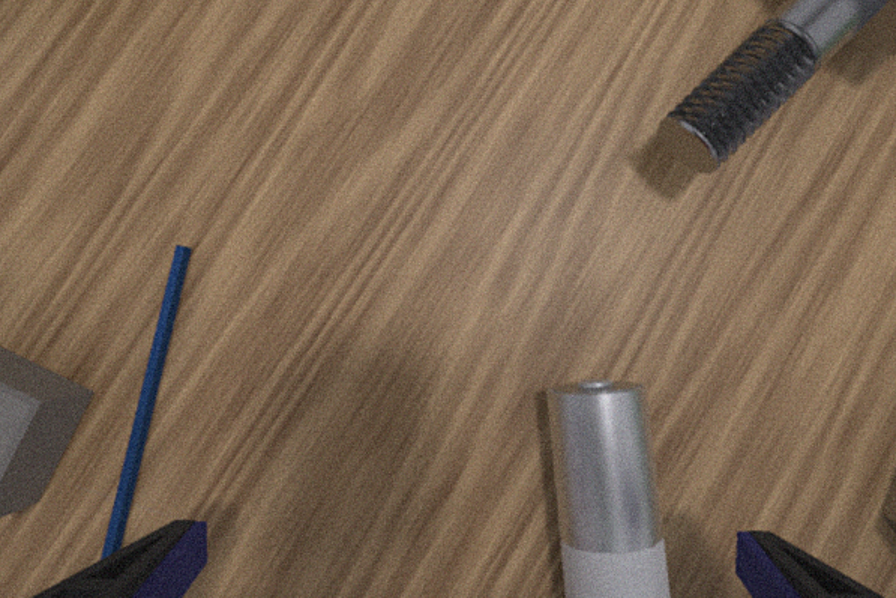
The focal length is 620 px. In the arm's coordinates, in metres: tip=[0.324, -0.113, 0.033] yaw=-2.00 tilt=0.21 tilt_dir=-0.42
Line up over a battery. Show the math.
Battery: pixel (607, 490)
Where the gripper would land: (470, 497)
Error right in the image ≈ 0.027 m
Error up in the image ≈ 0.008 m
Image right, in the arm's axes = (cos(yaw), sin(yaw)) = (cos(-2.00), sin(-2.00)) = (-0.416, -0.909)
Image up, in the arm's axes = (-sin(yaw), cos(yaw)) = (0.909, -0.416)
Move = error right · image right + error up · image up = 0.027 · (-0.416, -0.909) + 0.008 · (0.909, -0.416) = (-0.004, -0.028) m
Target = tip + move = (0.324, -0.113) + (-0.004, -0.028) = (0.320, -0.141) m
Length of the move = √((-0.004)² + (-0.028)²) = 0.028 m
Already lined up (within 0.02 m)? 0.028 ≥ 0.02, so no
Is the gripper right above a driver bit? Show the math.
Driver bit: pixel (146, 401)
Where the gripper would land: (470, 497)
Error right in the image ≈ -0.073 m
Error up in the image ≈ 0.020 m
Image right, in the arm's axes = (cos(yaw), sin(yaw)) = (cos(-2.00), sin(-2.00)) = (-0.416, -0.909)
Image up, in the arm's axes = (-sin(yaw), cos(yaw)) = (0.909, -0.416)
Move = error right · image right + error up · image up = -0.073 · (-0.416, -0.909) + 0.020 · (0.909, -0.416) = (0.049, 0.058) m
Target = tip + move = (0.324, -0.113) + (0.049, 0.058) = (0.373, -0.055) m
Length of the move = √(0.049² + 0.058²) = 0.076 m
Lined up (within 0.02 m)? 0.076 ≥ 0.02, so no
